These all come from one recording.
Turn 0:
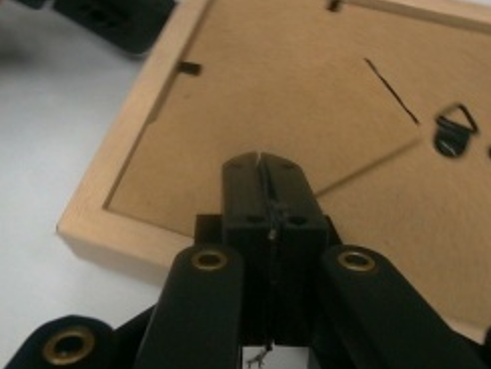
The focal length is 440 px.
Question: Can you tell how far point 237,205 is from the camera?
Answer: around 3.1 inches

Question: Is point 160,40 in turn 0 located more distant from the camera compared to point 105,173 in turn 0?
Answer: yes

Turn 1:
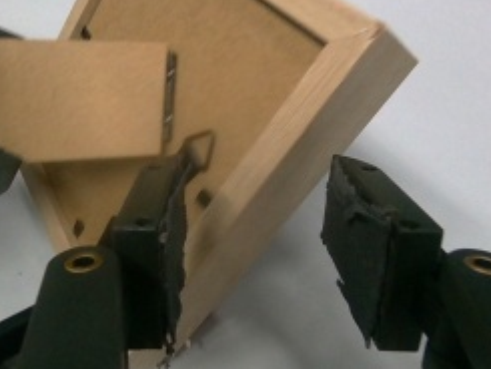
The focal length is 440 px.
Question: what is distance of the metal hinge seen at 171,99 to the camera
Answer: around 5.3 inches

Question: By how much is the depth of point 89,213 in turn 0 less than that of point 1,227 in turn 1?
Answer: 3.4 inches

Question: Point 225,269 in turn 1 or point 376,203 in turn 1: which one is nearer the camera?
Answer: point 376,203 in turn 1

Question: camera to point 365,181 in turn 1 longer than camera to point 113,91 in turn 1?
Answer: no

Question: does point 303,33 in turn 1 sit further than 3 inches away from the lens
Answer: yes

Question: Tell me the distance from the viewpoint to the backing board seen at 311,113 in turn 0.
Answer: around 4.5 inches

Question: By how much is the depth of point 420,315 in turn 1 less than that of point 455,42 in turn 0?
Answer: 2.8 inches

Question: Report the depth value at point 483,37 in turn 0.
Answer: around 5.9 inches

